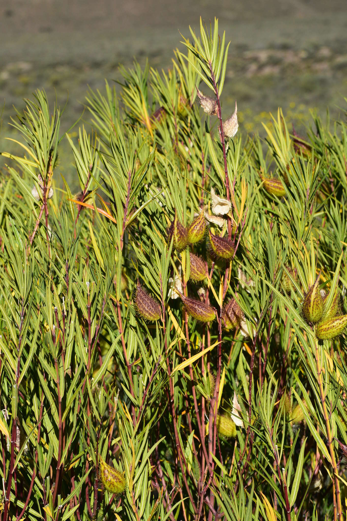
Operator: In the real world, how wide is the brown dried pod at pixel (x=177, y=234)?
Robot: 2.3cm
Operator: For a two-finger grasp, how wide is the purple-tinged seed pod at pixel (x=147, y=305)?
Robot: 2.5cm
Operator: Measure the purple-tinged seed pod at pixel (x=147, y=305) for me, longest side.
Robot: 5.2cm
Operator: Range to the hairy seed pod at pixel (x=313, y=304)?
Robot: 64.5cm
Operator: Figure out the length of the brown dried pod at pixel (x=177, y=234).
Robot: 5.2cm
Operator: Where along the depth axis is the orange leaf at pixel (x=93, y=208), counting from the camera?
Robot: 77.2cm
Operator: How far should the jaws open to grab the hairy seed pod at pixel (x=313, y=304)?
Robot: 2.4cm
